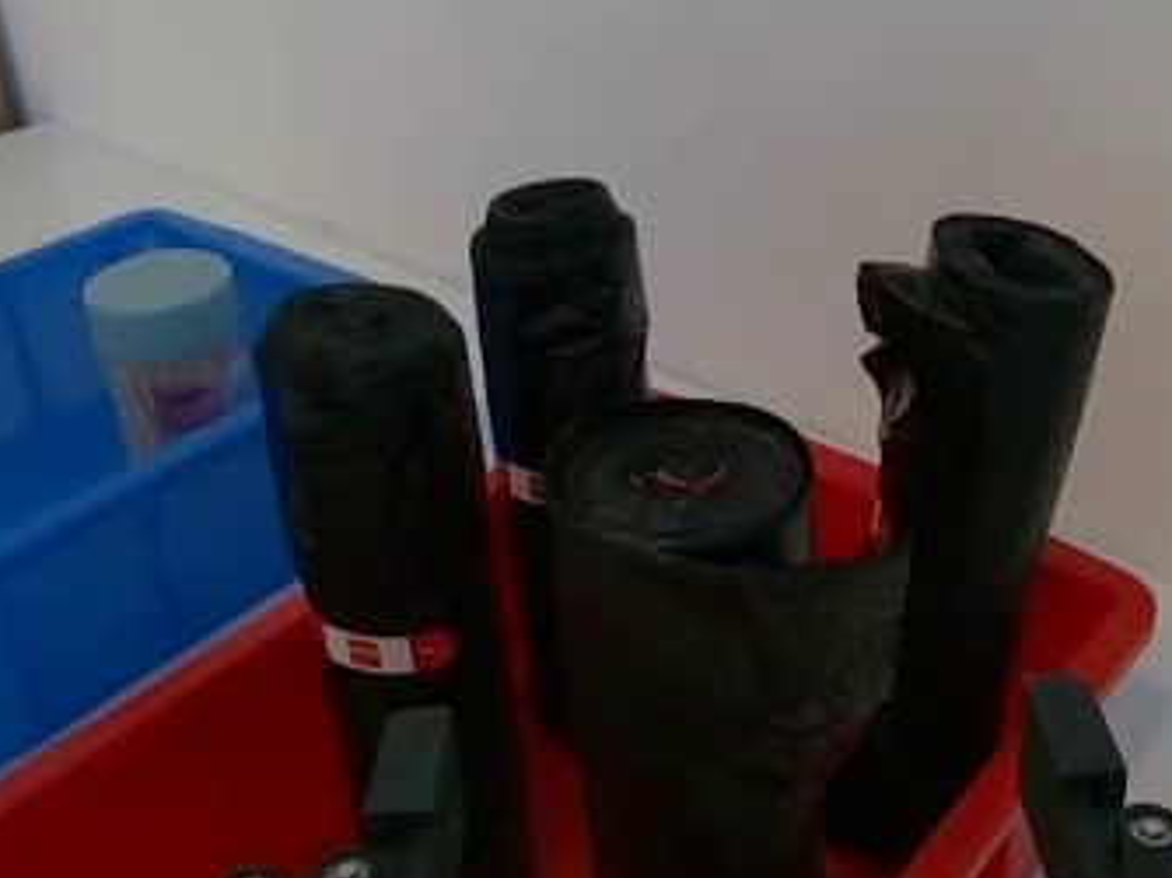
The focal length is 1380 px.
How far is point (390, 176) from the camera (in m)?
0.67
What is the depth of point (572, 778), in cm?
38.8
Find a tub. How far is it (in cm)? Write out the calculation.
Location: (162, 348)
Opposite edges: (102, 366), (244, 327)
Size in pixels = √((244 - 102)² + (366 - 327)²) = 147 px
True size ≈ 4.9 cm
Distance = focal length · true size / size in pixels = 1380 · 4.9 / 147 = 46.0 cm
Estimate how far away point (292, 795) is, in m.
0.35
